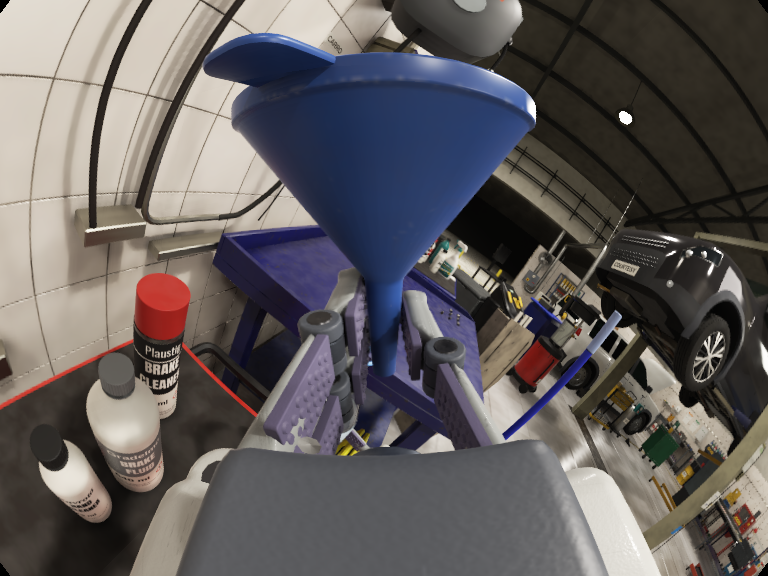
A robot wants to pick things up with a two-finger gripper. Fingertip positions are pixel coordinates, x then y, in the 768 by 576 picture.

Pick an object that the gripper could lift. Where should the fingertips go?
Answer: [[42, 481], [79, 446]]

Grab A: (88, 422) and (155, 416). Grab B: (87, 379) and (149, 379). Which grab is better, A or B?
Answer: B

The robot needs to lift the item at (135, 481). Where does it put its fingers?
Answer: [[83, 402], [157, 395]]

